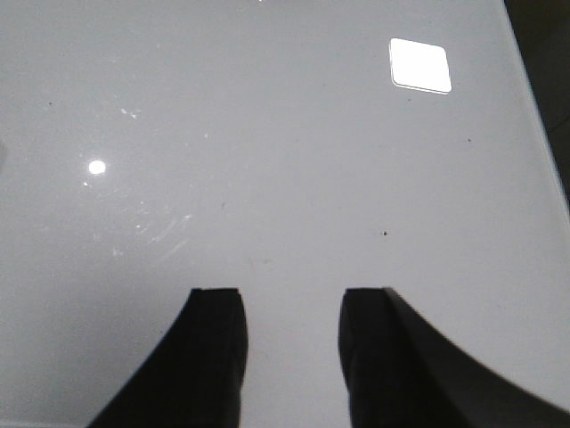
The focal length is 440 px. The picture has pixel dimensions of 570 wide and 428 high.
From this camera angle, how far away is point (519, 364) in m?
0.370

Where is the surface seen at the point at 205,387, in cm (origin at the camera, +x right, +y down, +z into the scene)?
(-1.3, 3.1, 7.6)

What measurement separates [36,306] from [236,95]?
258mm

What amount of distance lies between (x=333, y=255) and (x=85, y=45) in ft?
1.047

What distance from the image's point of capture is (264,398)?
1.051 feet

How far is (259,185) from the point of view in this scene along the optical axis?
0.402 meters

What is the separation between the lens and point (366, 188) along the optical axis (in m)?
0.423

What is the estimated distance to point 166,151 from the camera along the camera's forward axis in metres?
0.400

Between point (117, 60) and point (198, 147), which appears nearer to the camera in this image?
point (198, 147)

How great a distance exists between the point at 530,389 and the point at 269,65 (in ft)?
1.271

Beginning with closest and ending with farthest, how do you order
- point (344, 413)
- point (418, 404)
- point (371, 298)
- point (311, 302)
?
point (418, 404) → point (371, 298) → point (344, 413) → point (311, 302)

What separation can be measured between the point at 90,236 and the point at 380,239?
0.811 feet

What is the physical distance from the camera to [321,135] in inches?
17.44

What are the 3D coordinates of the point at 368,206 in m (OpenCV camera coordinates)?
(0.081, 0.003, 0.414)

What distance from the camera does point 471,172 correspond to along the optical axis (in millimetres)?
458

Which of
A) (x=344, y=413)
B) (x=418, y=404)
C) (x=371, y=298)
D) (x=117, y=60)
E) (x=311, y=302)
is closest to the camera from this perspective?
(x=418, y=404)

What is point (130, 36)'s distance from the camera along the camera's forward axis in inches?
17.97

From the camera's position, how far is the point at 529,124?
50.8 cm

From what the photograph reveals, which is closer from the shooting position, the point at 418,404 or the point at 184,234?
the point at 418,404

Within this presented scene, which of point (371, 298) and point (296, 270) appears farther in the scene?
point (296, 270)

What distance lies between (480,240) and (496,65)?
0.252 metres

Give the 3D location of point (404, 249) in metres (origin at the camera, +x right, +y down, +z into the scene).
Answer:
(0.112, 0.041, 0.400)

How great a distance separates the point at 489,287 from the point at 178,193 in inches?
11.43
